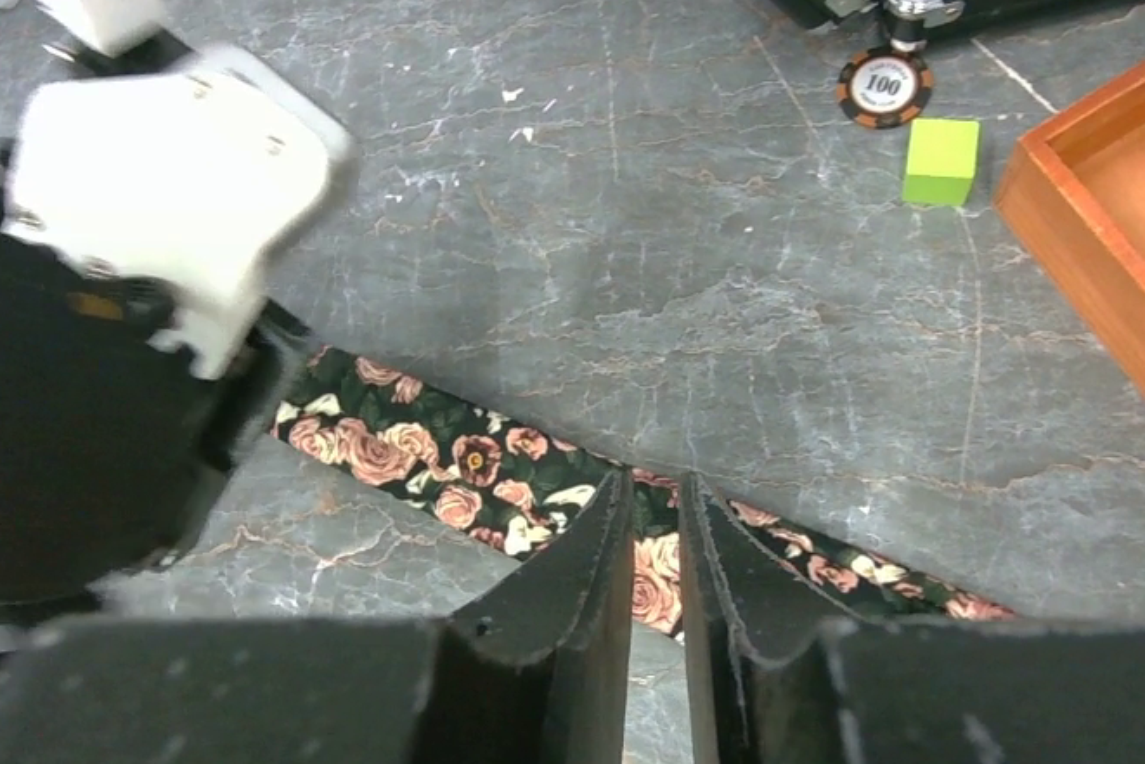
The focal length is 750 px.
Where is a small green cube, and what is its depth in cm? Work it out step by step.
Location: (944, 139)
Opposite edges: (938, 203), (944, 120)
Span in pixels = √((944 - 938)² + (203 - 120)²) = 83 px
True span ≈ 3.2 cm
Depth = focal length × true span / span in pixels = 750 × 3.2 / 83 = 28.9 cm
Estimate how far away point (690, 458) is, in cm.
30.9
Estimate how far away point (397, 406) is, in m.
0.33
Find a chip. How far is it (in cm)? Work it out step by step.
Location: (884, 89)
Opposite edges: (841, 76), (927, 101)
Span in pixels = √((927 - 841)² + (101 - 76)²) = 90 px
True span ≈ 3.9 cm
Depth = focal length × true span / span in pixels = 750 × 3.9 / 90 = 32.5 cm
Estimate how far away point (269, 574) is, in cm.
34.0
